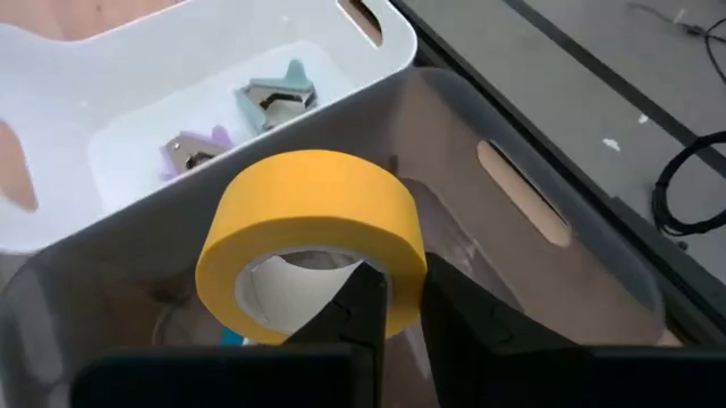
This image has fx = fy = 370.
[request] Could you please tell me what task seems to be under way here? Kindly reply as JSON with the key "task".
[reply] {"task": "Moving a roll of yellow tape with the gripper, either into or out of a grey bin"}
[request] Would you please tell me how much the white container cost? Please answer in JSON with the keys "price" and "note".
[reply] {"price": null, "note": "The price can't be told from the photo."}
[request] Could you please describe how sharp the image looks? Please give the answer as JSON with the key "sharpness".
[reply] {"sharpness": "Somewhat soft overall, with fine details a little blurred"}
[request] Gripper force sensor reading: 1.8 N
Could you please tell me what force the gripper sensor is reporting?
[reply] The gripper force sensor is reporting 1.8 N.
[request] In this image, which is closer: the point at (x=6, y=118) or the yellow tape roll at pixel (x=312, y=245)?
[reply] The yellow tape roll at pixel (x=312, y=245).
[request] So how far away from us is the point at (x=513, y=202) in this picture in cm? Roughly is fine.
[reply] 18 cm.
